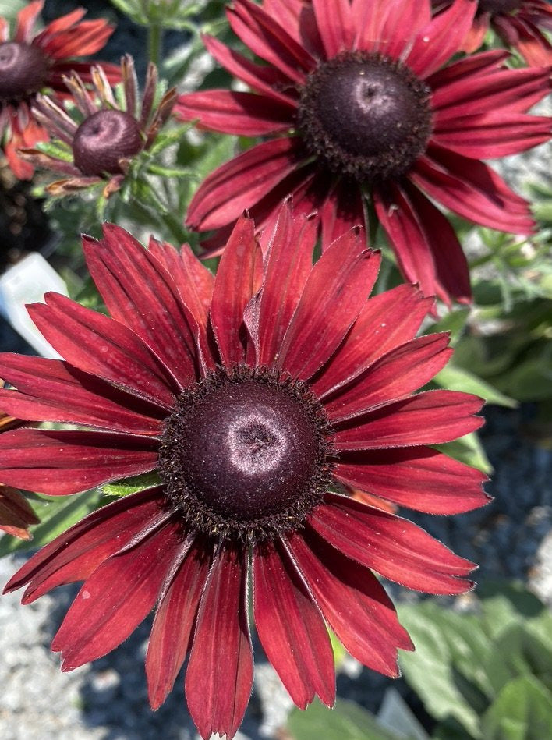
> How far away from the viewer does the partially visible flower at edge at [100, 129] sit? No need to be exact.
20 cm.
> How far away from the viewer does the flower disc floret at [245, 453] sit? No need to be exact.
18 cm.
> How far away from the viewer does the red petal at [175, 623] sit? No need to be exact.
19 cm.
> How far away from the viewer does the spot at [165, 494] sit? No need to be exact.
19 cm.
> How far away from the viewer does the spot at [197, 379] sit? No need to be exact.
19 cm.
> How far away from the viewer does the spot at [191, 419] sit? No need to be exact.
19 cm.
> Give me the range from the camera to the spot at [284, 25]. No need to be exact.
22 cm.
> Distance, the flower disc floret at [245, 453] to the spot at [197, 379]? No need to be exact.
2 cm.
